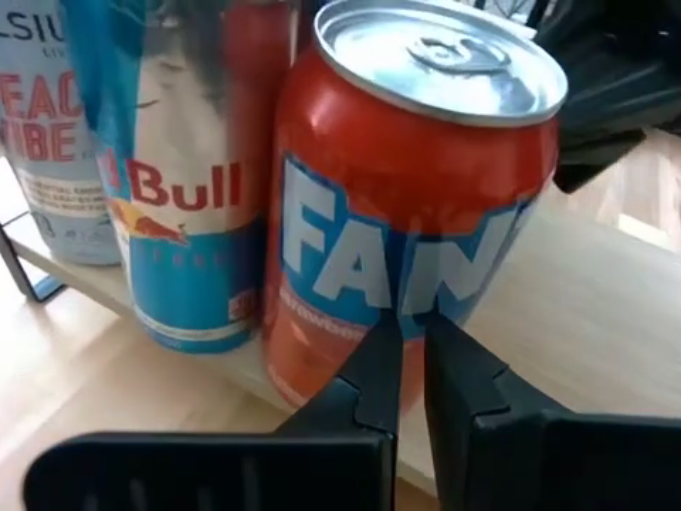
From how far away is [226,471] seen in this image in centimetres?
3.6

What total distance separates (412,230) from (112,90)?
7.7 cm

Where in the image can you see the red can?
(407, 213)

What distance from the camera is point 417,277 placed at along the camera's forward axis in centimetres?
10.2

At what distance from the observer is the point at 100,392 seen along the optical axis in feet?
0.680

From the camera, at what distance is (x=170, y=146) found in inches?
4.54

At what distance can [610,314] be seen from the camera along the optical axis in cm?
22.9

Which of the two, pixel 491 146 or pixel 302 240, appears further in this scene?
pixel 302 240

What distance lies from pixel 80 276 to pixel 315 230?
0.445ft

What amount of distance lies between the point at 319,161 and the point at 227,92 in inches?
1.26

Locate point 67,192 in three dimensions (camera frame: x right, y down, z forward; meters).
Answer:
(-0.096, -0.022, 0.164)

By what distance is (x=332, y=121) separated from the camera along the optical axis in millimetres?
92

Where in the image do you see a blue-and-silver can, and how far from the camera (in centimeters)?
(186, 199), 12.6 centimeters

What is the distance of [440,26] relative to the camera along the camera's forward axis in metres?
0.111

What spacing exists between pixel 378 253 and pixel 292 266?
27 millimetres

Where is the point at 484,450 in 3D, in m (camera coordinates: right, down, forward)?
(0.019, 0.026, 0.059)

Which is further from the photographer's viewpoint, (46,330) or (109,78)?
(46,330)

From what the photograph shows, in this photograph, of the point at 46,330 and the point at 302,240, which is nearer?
the point at 302,240

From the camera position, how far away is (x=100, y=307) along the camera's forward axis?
23.7 centimetres
